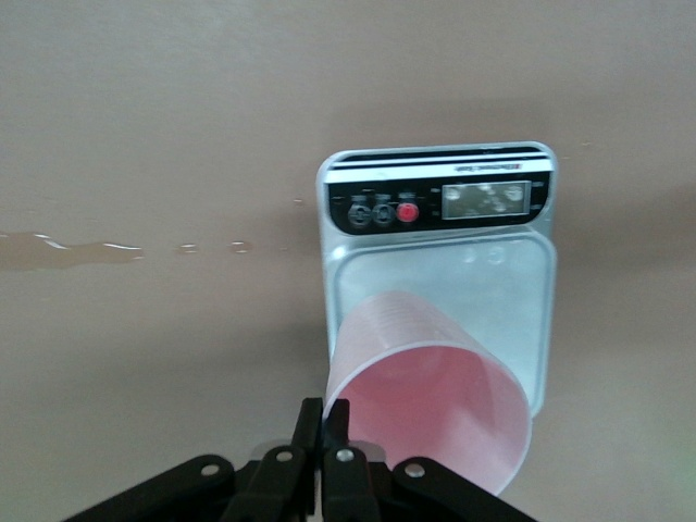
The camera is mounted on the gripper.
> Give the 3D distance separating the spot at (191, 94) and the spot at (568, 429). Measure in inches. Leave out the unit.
15.7
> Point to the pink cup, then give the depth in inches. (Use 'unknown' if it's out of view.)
(430, 402), 8.7 inches
